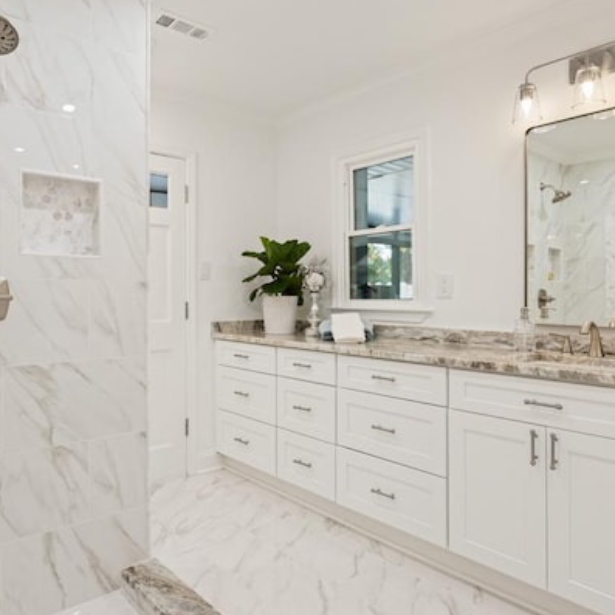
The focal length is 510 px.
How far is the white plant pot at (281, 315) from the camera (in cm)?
347.1
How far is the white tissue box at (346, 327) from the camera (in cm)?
290.1
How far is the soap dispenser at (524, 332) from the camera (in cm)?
240.4
